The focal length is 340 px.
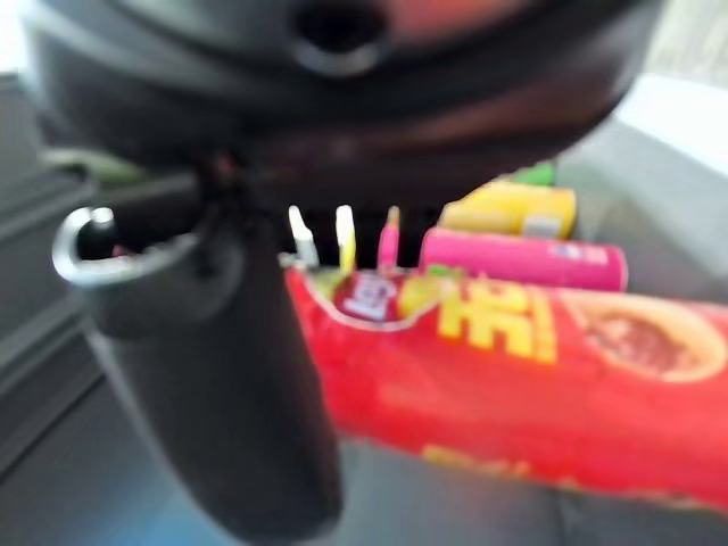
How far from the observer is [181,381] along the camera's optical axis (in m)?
0.061

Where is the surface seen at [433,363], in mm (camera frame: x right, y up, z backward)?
(21, -23, -99)

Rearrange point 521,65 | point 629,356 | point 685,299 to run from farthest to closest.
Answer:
point 685,299 > point 629,356 > point 521,65

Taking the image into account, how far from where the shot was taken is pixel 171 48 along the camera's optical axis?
4.2cm

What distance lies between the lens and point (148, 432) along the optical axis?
6.9 cm

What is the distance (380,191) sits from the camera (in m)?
0.062

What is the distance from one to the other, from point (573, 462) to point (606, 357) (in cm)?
2.9

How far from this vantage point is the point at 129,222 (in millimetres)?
55

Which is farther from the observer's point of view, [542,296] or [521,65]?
[542,296]

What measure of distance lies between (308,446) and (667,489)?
0.305 feet

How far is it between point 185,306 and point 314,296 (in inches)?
2.21

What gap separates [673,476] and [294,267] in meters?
0.119

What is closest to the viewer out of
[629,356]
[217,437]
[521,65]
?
[521,65]

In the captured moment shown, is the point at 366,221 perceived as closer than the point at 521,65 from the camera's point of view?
No

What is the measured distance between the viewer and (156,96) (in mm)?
45

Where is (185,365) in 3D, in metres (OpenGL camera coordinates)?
(-0.030, -0.014, -0.060)

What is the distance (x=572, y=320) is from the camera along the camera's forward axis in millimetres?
103

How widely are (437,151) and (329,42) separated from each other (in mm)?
21

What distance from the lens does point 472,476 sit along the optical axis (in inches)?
11.23

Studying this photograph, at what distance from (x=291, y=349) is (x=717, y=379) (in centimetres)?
10.7

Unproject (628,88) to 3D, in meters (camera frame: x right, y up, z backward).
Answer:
(0.040, 0.029, -0.051)

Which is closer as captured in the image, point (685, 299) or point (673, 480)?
point (673, 480)

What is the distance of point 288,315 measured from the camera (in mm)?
70
